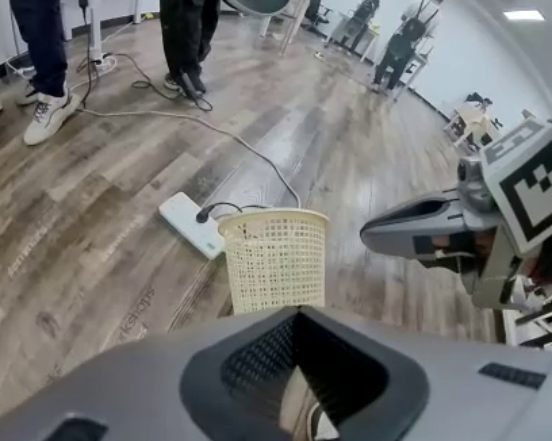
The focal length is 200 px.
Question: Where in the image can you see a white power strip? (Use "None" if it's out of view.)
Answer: (195, 225)

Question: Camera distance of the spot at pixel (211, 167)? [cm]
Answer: 71.7 cm.

